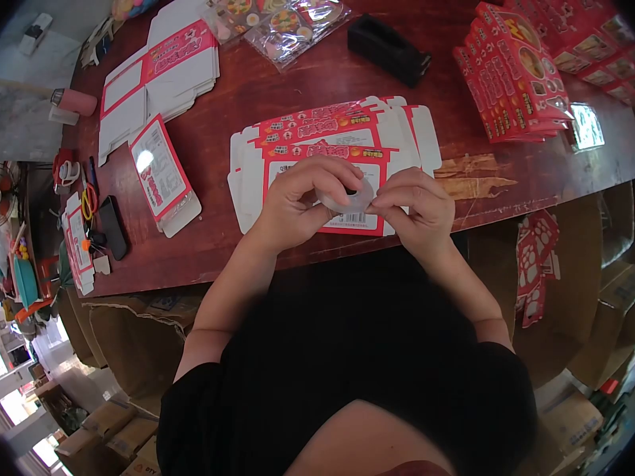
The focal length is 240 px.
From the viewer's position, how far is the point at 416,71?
326 millimetres

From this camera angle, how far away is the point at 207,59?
37.7 centimetres

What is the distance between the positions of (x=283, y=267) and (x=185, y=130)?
351 millimetres

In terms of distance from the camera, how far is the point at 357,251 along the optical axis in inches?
16.29

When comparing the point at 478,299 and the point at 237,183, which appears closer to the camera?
the point at 478,299

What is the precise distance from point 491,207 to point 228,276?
1.487 ft

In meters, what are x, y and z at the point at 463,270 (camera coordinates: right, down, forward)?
(0.189, 0.043, 0.274)

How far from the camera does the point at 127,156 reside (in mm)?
445

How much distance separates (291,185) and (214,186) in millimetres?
274

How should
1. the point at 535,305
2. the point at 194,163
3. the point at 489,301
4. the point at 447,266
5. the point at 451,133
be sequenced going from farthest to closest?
the point at 535,305 → the point at 194,163 → the point at 451,133 → the point at 489,301 → the point at 447,266

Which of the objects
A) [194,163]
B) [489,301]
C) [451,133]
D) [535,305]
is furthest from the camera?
[535,305]

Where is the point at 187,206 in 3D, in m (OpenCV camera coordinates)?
(-0.250, -0.060, 0.419)

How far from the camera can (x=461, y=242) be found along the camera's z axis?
77.4 cm

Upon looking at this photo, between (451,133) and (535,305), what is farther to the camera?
(535,305)

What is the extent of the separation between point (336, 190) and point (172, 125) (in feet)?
1.463

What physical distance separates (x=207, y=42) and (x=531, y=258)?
4.483ft

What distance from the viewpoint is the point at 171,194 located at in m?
0.411

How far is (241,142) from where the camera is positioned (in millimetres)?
404

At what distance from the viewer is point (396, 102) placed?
361mm

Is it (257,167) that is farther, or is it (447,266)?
(257,167)

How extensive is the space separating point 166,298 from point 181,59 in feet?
1.982

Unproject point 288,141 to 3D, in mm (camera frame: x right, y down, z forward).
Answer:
(-49, -162, 385)

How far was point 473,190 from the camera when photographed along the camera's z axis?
14.40 inches
